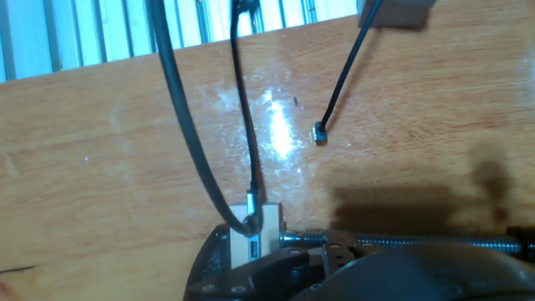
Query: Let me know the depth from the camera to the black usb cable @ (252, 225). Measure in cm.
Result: Approximately 26.6 centimetres.
